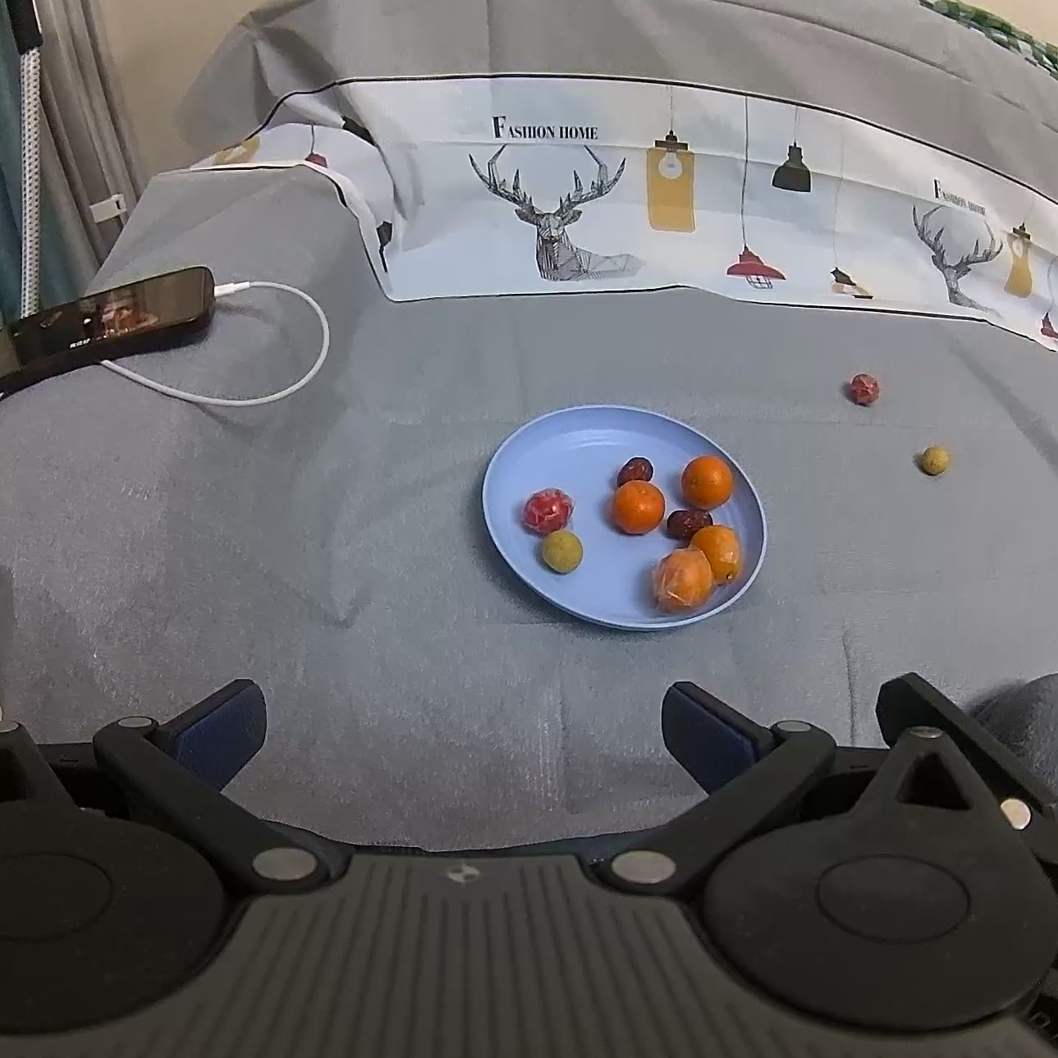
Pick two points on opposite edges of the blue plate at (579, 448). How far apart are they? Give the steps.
Physical size ≈ 19.7 cm
Edge pixels: (495, 453), (752, 581)
Size in pixels = sqrt((752 - 495)^2 + (581 - 453)^2) = 287 px
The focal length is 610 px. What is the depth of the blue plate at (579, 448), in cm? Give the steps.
Distance = focal length * physical size / size in pixels = 610 * 19.7 / 287 = 41.9 cm
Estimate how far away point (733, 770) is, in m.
0.101
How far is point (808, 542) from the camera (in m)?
0.401
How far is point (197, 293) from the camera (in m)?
0.319
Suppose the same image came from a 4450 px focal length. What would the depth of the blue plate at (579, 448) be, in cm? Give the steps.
Distance = focal length * physical size / size in pixels = 4450 * 19.7 / 287 = 305.5 cm
